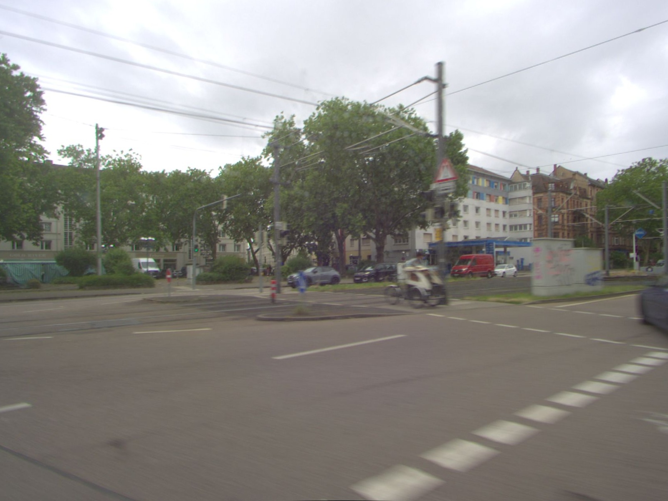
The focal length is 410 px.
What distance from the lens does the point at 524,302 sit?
1349 cm

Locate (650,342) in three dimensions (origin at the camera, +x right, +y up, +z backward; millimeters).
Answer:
(6023, -1689, -7680)

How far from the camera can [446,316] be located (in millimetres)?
10722

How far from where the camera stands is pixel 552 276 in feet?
48.8

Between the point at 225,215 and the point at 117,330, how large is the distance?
232 feet

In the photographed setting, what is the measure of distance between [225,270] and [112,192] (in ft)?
90.4

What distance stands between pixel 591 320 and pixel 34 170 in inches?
2722

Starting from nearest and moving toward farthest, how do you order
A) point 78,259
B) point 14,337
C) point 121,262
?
point 14,337 < point 121,262 < point 78,259

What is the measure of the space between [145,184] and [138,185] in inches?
55.9

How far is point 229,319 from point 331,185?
36.7 meters

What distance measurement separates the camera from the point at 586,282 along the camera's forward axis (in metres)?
16.3

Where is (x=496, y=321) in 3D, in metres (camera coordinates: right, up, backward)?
(4.02, -1.67, -10.02)

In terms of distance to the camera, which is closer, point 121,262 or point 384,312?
point 384,312

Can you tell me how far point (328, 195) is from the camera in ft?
145

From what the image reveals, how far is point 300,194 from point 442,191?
1308 inches

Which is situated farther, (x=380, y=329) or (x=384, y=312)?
(x=384, y=312)

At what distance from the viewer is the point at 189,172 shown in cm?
6611

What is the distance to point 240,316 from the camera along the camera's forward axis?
1088 cm

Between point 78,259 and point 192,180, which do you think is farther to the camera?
point 192,180

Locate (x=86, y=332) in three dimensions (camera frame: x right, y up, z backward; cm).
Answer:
(-515, -164, -859)

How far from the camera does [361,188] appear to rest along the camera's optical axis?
45.6 metres

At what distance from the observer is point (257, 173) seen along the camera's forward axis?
63343 mm

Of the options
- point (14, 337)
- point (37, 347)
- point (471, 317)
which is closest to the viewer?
point (37, 347)
